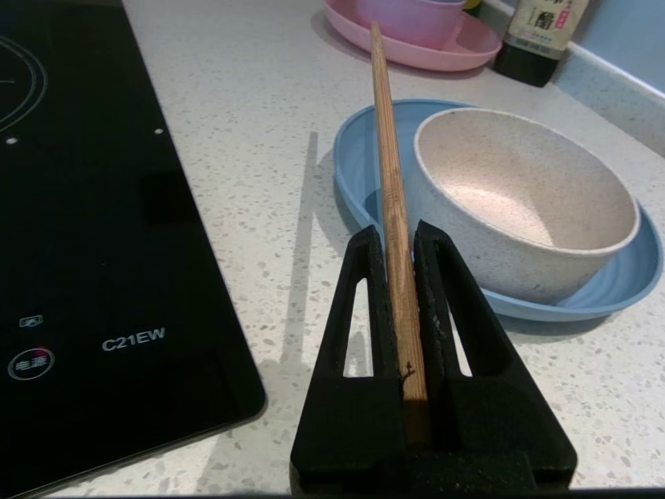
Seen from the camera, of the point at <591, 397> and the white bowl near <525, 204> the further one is the white bowl near <525, 204>.
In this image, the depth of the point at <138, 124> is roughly 282 mm.
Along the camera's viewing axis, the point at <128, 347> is 169 mm out.
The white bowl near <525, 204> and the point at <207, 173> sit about 194 mm from each other.
